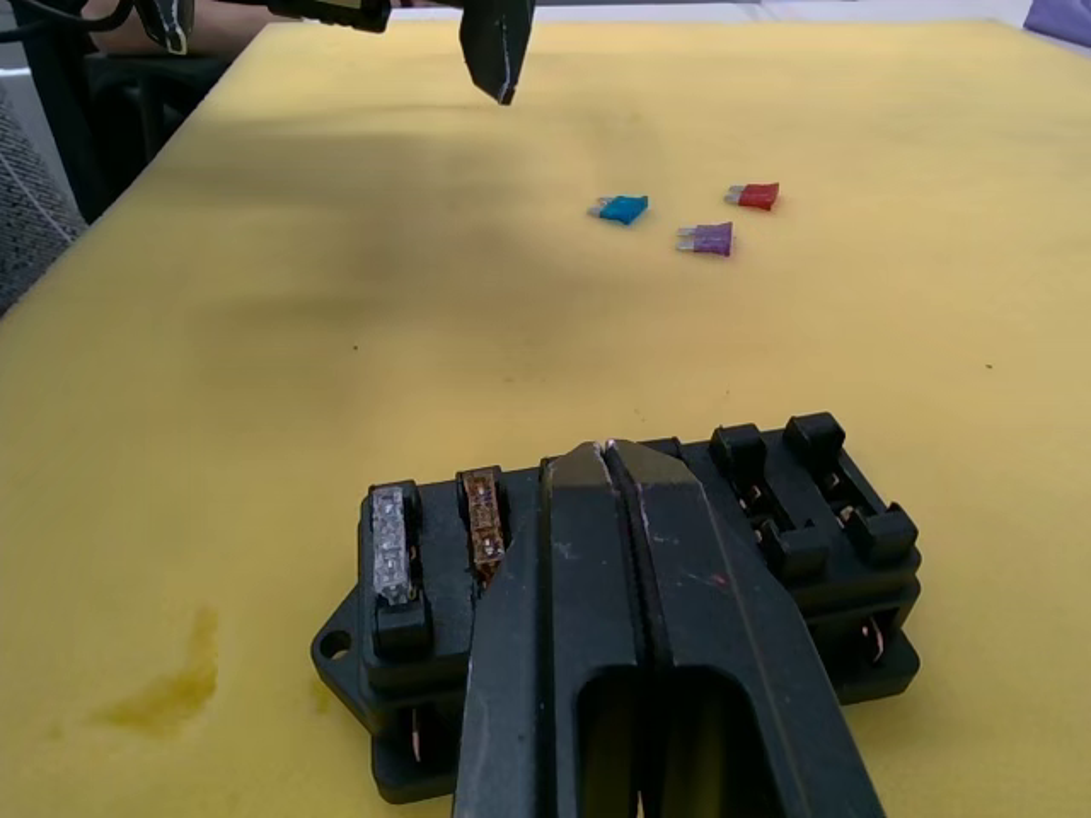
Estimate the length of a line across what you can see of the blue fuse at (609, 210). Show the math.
Actual size ~ 2.0 cm
Endpoints: (588, 210), (643, 210)
Apparent size = 643 - 588 = 55 px
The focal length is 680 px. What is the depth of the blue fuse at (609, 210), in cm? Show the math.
Depth = focal length * actual size / apparent size = 680 * 2.0 / 55 = 24.7 cm
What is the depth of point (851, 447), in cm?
15.6
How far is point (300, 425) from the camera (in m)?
0.16
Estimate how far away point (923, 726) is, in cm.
11.2
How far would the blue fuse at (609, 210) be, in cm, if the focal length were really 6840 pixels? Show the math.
Depth = focal length * actual size / apparent size = 6840 * 2.0 / 55 = 248.7 cm
